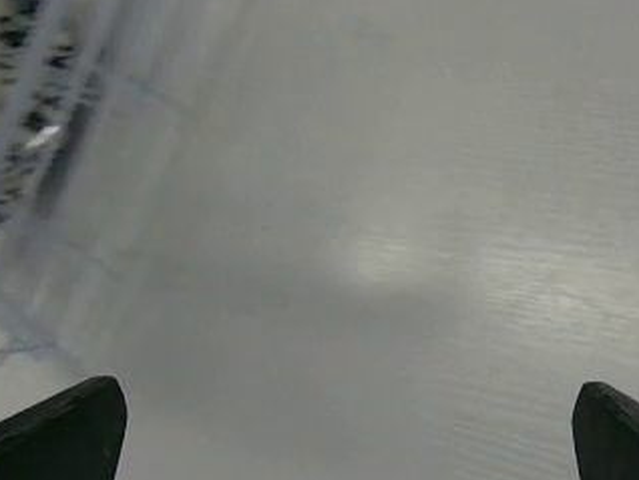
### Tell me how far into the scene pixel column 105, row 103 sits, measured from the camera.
51.2 centimeters

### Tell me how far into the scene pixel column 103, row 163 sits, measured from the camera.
50.7 centimeters

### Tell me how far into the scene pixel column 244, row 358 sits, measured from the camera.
42.5 centimeters

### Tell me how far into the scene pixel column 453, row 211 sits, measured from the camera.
36.8 centimeters

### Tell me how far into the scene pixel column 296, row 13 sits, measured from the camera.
43.6 centimeters

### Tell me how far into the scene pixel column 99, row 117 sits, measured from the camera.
51.4 centimeters

